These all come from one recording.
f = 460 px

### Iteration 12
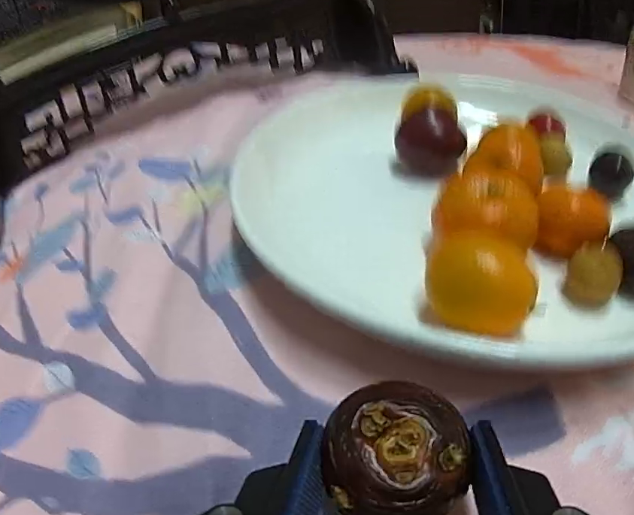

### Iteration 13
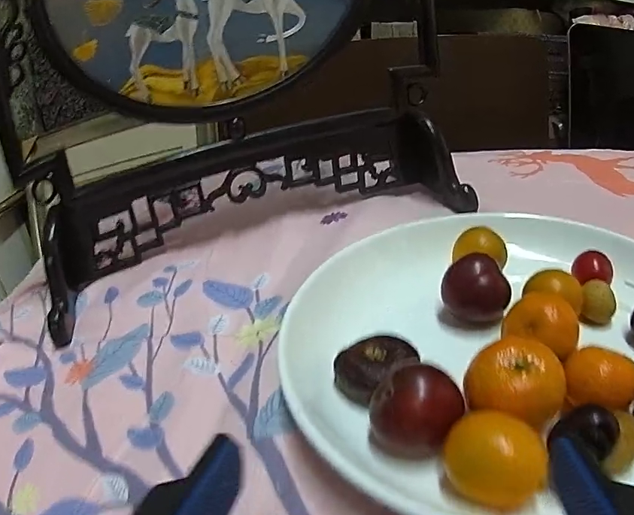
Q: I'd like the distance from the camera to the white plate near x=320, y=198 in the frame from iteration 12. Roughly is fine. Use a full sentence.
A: The white plate near x=320, y=198 in the frame from iteration 12 is at a depth of 0.24 m.
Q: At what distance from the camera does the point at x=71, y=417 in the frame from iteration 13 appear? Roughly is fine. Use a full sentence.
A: The point at x=71, y=417 in the frame from iteration 13 has a depth from the camera of 0.25 m.
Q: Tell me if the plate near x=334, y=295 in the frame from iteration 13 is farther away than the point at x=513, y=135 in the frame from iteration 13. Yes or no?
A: no
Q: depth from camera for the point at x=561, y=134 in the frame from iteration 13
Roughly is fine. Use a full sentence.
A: The range from the camera to the point at x=561, y=134 in the frame from iteration 13 is 1.03 m.
